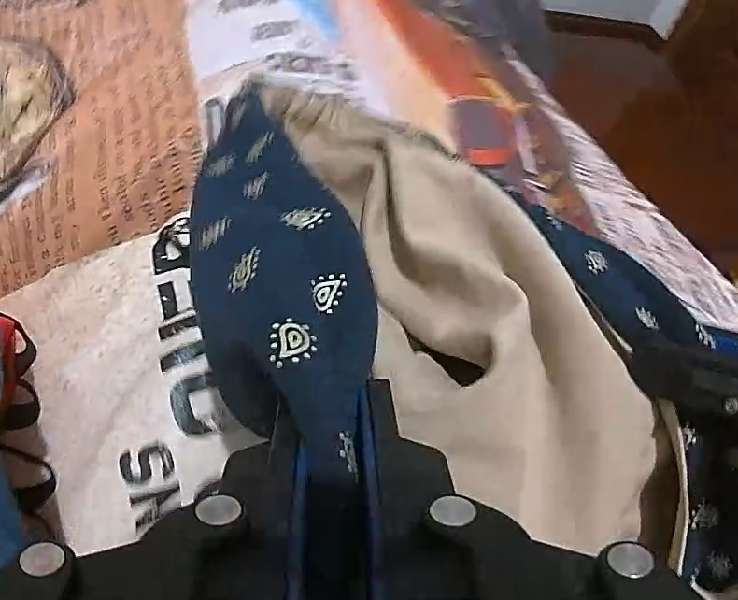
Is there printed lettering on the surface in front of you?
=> Yes, there is printed lettering on the surface.
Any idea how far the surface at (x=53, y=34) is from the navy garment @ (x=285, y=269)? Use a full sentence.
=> The 3D distance between the surface at (x=53, y=34) and the navy garment @ (x=285, y=269) comes to 0.323 meters.
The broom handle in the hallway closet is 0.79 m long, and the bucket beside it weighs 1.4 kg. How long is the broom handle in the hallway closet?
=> The broom handle is 0.79 m long.
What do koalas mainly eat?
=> Eucalyptus leaves
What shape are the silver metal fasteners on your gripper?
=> The silver fasteners are round.
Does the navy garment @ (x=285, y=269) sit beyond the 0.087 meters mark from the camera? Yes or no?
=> yes
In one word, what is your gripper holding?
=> Fabric
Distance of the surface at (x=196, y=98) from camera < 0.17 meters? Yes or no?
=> no
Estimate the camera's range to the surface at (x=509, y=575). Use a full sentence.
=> In camera coordinates, the surface at (x=509, y=575) has a depth of 0.067 meters.
